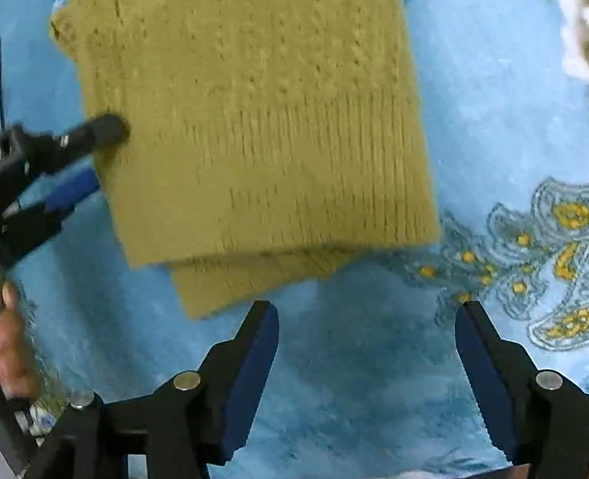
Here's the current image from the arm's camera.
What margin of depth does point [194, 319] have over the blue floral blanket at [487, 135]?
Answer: Approximately 7.1 cm.
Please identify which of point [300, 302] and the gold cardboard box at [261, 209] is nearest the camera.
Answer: The camera can't see the gold cardboard box from here.
